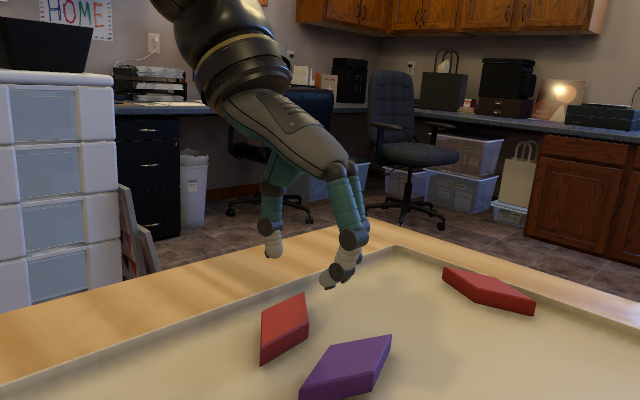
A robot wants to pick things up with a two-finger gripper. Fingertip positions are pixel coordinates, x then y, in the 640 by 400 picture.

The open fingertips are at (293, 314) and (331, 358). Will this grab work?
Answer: No

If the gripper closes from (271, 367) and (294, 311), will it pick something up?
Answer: No

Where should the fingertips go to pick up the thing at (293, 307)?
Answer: [[258, 317], [313, 346]]

